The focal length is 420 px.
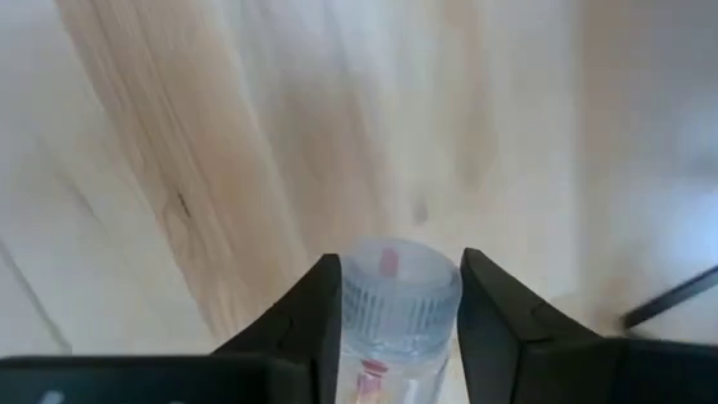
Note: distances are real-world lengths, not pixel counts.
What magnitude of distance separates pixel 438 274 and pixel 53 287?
4.77 inches

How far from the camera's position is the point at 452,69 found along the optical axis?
15.2 cm

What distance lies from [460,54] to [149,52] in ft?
0.34

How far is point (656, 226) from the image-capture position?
0.23 m

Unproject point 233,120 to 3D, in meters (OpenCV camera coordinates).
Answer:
(-0.040, -0.026, 0.131)

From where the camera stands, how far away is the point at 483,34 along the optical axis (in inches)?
5.96

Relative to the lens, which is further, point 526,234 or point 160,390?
point 526,234

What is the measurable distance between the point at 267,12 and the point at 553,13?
107mm

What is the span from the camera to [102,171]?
0.12 metres

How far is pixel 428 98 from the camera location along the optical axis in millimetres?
153

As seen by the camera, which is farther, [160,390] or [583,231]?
[583,231]

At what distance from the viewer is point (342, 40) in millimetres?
135

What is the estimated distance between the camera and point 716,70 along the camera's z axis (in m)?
0.20

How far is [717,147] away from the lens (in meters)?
0.22

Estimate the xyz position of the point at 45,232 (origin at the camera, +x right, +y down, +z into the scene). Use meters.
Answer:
(-0.095, 0.009, 0.123)

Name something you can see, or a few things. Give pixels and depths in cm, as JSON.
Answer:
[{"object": "ribbed cap", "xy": [399, 294], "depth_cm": 9.3}]

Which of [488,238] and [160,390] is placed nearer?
[160,390]

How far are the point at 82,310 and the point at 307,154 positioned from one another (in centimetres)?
9.2
